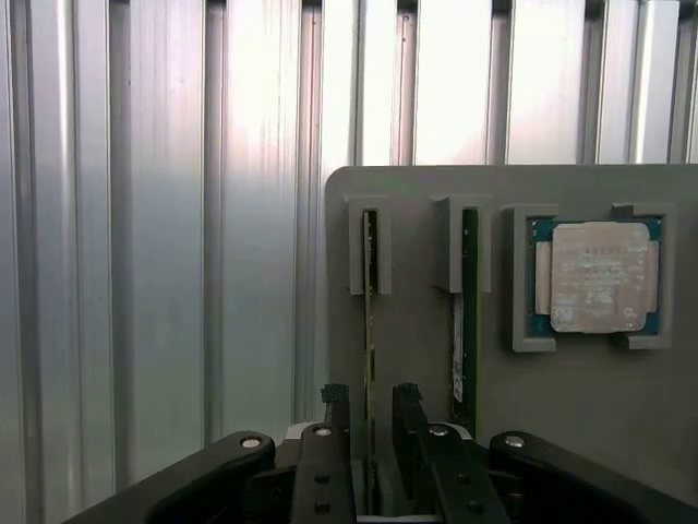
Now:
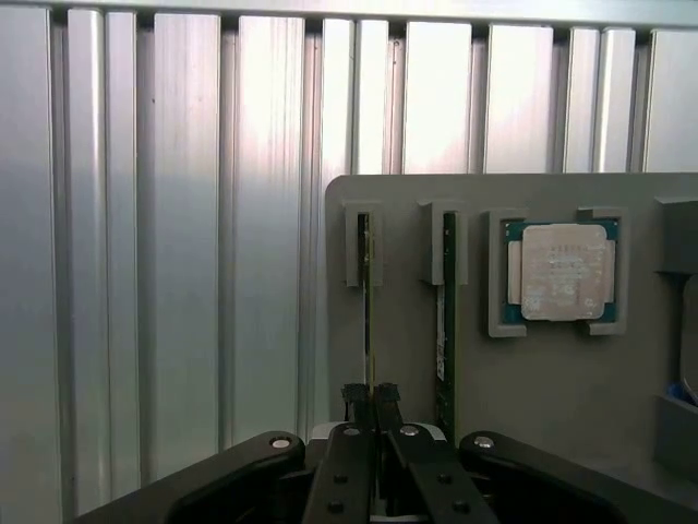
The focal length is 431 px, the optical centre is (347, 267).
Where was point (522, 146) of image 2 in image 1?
[549, 134]
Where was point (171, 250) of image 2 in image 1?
[150, 252]
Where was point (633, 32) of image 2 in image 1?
[677, 3]
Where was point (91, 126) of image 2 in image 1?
[58, 110]
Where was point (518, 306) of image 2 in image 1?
[547, 316]
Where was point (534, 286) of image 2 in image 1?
[566, 294]
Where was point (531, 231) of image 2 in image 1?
[562, 231]
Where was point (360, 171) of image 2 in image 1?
[365, 162]
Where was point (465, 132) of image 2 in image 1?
[484, 118]
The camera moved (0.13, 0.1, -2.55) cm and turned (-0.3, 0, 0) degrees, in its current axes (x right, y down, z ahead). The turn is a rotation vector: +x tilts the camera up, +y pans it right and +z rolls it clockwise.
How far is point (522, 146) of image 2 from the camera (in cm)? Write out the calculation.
In image 1: (549, 134)
Lens distortion: small
With the camera's turn undone = (549, 134) rotated by (0.3, 0, 0) degrees = (549, 132)
Disparity in x = 549 - 522 = 27 px
Pixels from centre = 549 - 347 = 202 px
Depth = (focal length * move right - pixels from centre * move ahead) / disparity = (431 * 0.13 - 202 * (-2.55)) / 27 = (56.03 - (-515.1)) / 27 = 571.13 / 27 = 21.2 cm
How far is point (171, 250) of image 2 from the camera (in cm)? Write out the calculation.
In image 1: (150, 252)
Lens distortion: small
With the camera's turn undone = (150, 252) rotated by (0.3, 0, 0) degrees = (150, 250)
Disparity in x = 150 - 171 = -21 px
Pixels from centre = 150 - 347 = -197 px
Depth = (focal length * move right - pixels from centre * move ahead) / disparity = (431 * 0.13 - (-197) * (-2.55)) / (-21) = (56.03 - 502.35) / (-21) = -446.32 / (-21) = 21.3 cm
